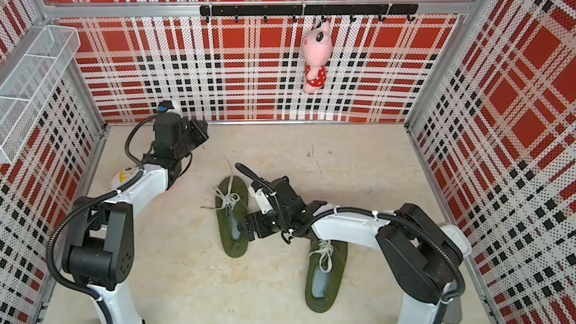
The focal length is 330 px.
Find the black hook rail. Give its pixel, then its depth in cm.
(381, 11), 90.8 cm
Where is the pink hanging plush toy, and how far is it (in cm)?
(316, 39), 91.9 cm
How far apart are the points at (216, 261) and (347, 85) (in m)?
0.751
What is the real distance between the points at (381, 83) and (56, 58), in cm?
100.7
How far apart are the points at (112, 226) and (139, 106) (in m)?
0.805
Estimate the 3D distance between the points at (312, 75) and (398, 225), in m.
0.566
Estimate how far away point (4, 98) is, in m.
0.731
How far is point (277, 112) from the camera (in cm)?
127.1
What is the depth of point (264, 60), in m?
1.083
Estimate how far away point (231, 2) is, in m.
0.917
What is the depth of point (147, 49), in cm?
103.6
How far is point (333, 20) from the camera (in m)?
0.973
